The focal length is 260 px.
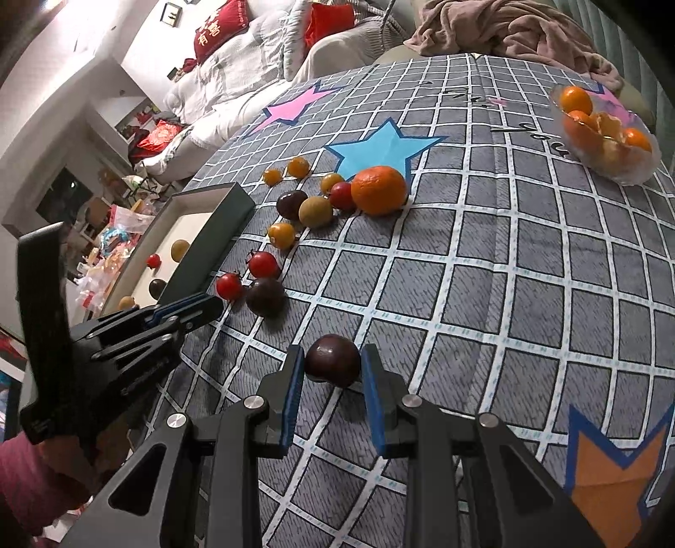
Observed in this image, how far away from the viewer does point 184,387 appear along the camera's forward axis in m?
0.187

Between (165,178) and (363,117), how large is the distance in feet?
8.780

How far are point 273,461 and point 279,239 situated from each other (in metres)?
0.159

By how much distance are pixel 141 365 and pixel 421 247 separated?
176 mm

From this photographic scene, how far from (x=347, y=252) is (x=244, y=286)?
93 millimetres

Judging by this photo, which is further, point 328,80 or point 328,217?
point 328,80

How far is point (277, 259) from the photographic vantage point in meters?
0.207

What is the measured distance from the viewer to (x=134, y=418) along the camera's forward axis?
0.619ft

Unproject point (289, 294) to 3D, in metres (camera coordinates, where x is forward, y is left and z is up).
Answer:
(0.185, 0.030, -0.004)

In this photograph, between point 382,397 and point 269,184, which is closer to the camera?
point 382,397

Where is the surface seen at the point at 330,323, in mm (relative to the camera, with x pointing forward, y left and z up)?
(159, 1, -21)

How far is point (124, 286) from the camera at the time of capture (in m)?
0.320

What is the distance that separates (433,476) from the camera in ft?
0.147

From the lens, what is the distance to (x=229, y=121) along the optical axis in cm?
116.3

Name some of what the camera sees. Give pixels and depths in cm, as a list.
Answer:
- checked cloth [485, 295]: 12.5 cm
- dark plum [333, 365]: 11.8 cm

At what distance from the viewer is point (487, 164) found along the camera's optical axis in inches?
6.48

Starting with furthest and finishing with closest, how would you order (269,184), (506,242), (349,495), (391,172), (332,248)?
(269,184), (332,248), (391,172), (506,242), (349,495)

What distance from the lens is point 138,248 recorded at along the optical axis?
0.330 metres
